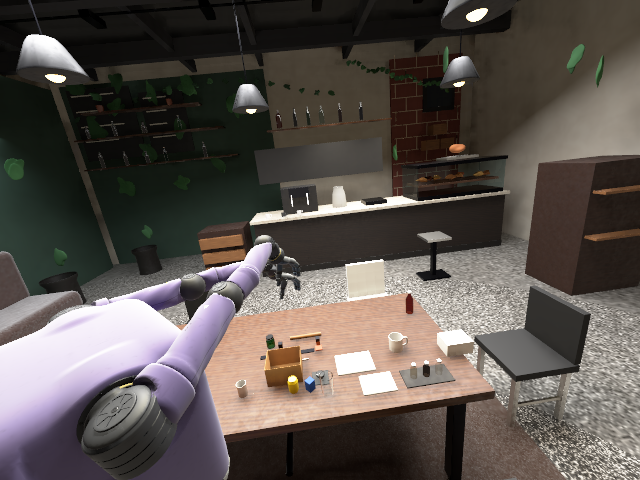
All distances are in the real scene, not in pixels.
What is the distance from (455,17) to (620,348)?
3.177 meters

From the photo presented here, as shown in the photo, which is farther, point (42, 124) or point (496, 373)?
point (42, 124)

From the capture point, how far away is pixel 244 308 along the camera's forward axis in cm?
386.3

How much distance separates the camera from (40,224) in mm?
4764

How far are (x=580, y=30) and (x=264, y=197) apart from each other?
20.004ft

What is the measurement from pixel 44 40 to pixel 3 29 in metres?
3.192

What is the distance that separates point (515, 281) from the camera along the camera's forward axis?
378.0 centimetres

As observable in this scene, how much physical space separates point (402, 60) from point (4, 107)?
743.9cm

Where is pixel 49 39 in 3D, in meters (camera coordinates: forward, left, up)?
(2.057, 2.099, 1.556)

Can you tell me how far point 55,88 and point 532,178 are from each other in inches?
382.09

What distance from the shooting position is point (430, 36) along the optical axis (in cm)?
488.7

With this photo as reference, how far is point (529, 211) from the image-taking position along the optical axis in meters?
5.102

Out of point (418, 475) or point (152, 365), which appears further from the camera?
point (418, 475)

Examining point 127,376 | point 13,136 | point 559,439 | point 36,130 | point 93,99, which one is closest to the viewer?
point 127,376

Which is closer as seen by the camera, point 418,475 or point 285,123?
point 418,475

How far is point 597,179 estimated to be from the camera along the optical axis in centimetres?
289.9

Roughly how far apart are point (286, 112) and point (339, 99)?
4.088ft

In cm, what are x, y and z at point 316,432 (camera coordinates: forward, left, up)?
(197.7, 2.6, -143.5)

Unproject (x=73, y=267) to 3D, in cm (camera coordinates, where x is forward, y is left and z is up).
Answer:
(532.1, 494.6, -55.2)

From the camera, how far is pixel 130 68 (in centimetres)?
554.4

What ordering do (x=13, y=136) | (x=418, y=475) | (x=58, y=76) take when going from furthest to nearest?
1. (x=13, y=136)
2. (x=58, y=76)
3. (x=418, y=475)

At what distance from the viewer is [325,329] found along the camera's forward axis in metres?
1.932

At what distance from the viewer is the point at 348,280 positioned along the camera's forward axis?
281.8 centimetres
